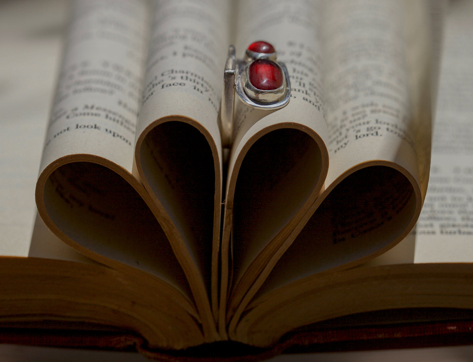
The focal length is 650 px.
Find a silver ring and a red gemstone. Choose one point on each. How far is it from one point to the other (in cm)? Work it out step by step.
Silver ring: pixel (252, 84), depth ~ 14.3 cm
Red gemstone: pixel (265, 75), depth ~ 14.3 cm
Offset across the image ~ 0.4 cm
Depth offset = 14.3 - 14.3 = 0.0 cm
Straight-line distance = sqrt(offset across the image**2 + depth offset**2) = sqrt(0.4**2 + 0.0**2) = 0.4 cm
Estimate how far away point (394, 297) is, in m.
0.163
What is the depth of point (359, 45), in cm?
18.2
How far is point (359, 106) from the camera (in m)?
0.162
